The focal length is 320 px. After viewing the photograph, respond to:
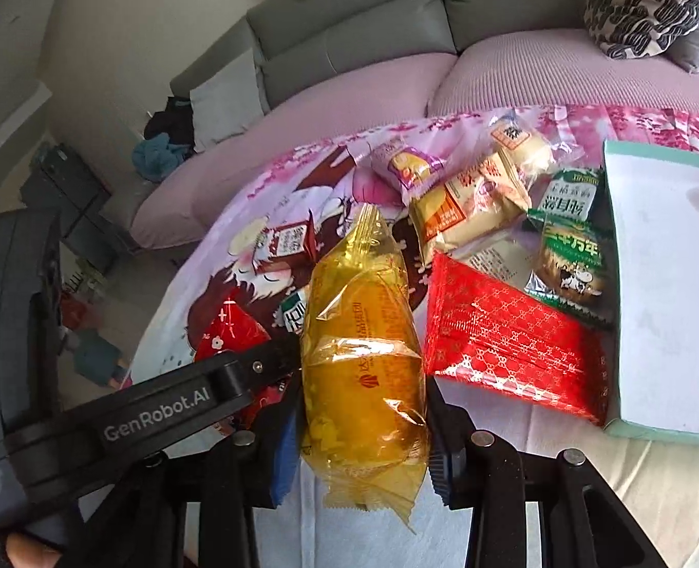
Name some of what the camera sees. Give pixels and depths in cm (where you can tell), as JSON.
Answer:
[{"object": "yellow bread packet", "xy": [361, 344], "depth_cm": 9.8}, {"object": "mint-rimmed white tray", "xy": [687, 293]}, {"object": "red patterned pack", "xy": [507, 339], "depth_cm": 12.2}]

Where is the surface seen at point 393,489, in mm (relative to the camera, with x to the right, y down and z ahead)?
(14, 65, 85)

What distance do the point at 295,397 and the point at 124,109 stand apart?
2725 mm

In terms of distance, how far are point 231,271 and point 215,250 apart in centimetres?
8.1

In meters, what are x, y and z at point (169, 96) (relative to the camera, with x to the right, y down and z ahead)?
(-1.022, -1.071, 1.347)

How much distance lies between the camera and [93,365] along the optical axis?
3.791ft

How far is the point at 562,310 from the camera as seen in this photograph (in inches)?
5.76

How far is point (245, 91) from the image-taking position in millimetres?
1056

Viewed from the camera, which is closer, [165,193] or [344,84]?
[344,84]

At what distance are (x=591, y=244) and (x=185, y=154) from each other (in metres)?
1.596

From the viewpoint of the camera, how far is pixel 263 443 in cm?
7.4

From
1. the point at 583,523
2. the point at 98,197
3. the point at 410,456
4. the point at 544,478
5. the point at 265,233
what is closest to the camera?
the point at 583,523

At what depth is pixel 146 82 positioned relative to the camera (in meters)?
1.458

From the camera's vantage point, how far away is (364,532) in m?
0.133

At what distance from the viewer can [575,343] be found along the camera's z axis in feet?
0.425

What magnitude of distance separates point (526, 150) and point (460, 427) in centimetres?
21.9

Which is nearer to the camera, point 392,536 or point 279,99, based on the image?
point 392,536

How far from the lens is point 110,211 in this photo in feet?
4.273
